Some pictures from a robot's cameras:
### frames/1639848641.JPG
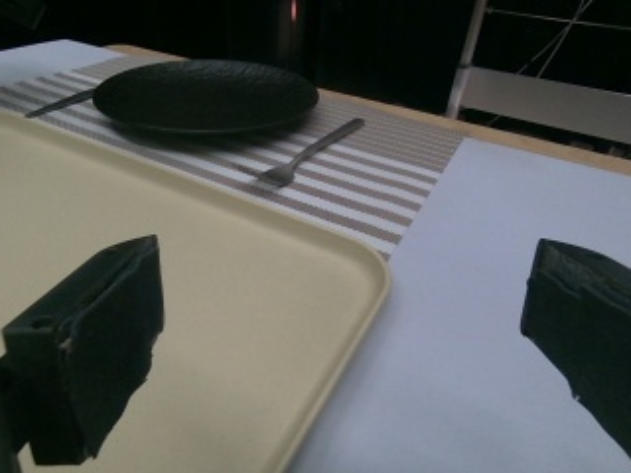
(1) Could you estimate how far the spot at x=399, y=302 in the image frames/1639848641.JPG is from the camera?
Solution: Roughly 22.7 cm
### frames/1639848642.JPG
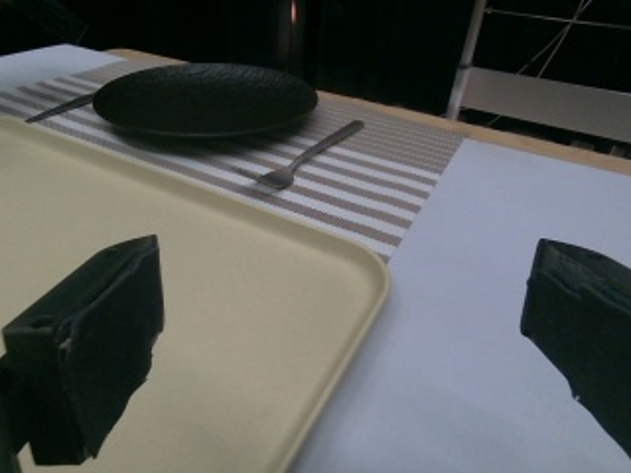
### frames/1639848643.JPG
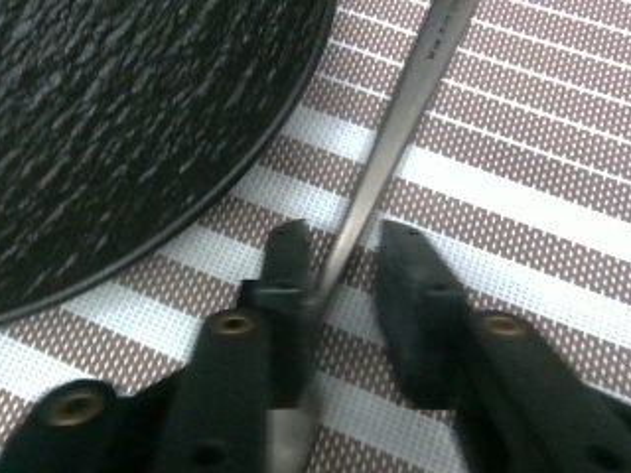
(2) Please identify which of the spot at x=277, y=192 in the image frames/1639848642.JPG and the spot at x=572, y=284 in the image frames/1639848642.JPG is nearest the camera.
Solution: The spot at x=572, y=284 in the image frames/1639848642.JPG
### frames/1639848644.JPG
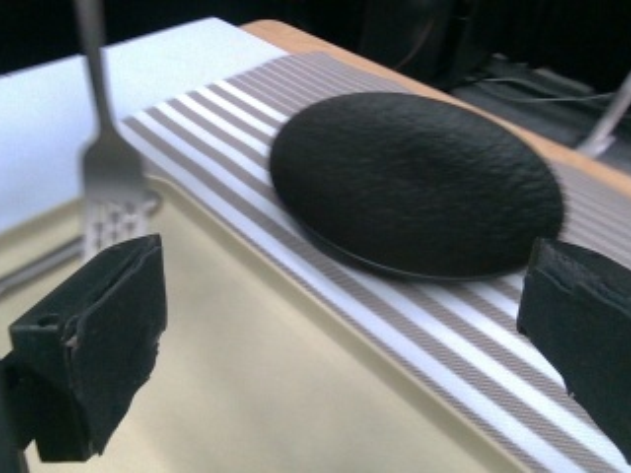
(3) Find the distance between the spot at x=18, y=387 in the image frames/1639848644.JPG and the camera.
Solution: Roughly 6.1 cm
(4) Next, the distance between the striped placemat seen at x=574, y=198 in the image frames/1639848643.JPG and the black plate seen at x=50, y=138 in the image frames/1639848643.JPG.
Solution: Roughly 14.3 cm
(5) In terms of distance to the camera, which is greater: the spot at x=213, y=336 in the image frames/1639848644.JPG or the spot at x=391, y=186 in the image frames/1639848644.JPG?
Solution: The spot at x=391, y=186 in the image frames/1639848644.JPG
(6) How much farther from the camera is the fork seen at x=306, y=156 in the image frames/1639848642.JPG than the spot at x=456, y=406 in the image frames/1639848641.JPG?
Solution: 17.4 cm
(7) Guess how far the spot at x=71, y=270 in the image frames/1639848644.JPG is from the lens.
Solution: Roughly 24.2 cm
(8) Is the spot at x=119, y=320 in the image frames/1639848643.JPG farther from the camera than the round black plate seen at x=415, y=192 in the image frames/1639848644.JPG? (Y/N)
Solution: N
